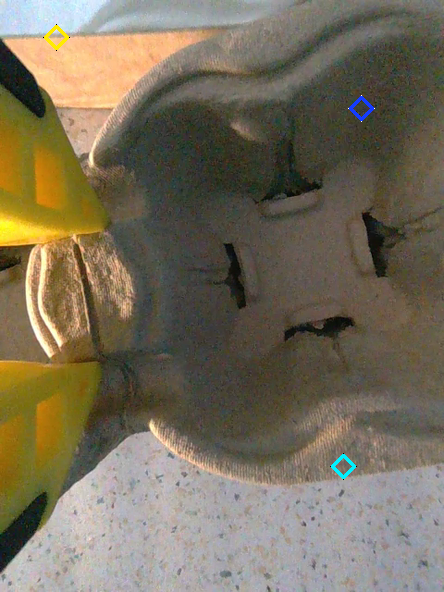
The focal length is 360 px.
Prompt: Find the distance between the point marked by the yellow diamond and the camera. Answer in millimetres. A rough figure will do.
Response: About 122 millimetres.

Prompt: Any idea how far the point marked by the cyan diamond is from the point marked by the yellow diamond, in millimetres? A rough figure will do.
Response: About 157 millimetres.

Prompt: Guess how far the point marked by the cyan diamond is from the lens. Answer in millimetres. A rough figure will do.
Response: About 79 millimetres.

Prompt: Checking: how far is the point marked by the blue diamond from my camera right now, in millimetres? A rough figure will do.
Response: About 91 millimetres.

